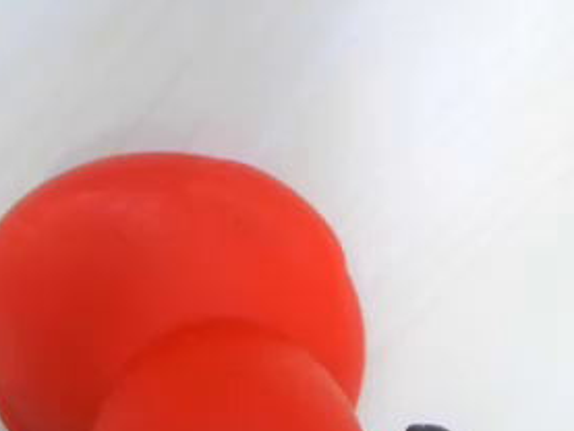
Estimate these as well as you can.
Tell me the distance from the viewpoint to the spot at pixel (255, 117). Roughly 140 millimetres.
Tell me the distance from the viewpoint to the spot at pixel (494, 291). Roughly 141 millimetres.
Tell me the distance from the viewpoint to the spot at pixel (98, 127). Roughly 137 millimetres.
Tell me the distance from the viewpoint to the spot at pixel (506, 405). Roughly 137 millimetres.
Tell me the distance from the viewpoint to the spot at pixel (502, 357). Roughly 139 millimetres.
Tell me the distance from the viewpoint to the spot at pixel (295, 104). Roughly 141 millimetres.
